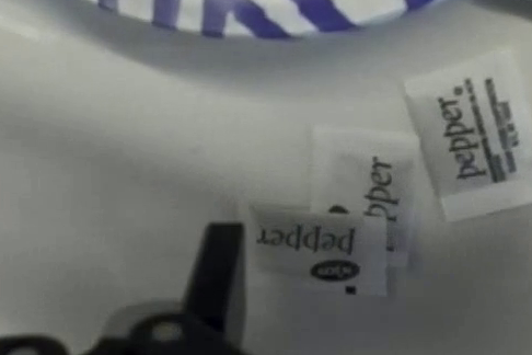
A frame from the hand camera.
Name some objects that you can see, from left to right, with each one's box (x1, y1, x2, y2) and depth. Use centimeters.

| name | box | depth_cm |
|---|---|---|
| white pepper packet | [246, 205, 388, 296] | 20.5 |
| white pepper packet | [311, 126, 420, 267] | 19.5 |

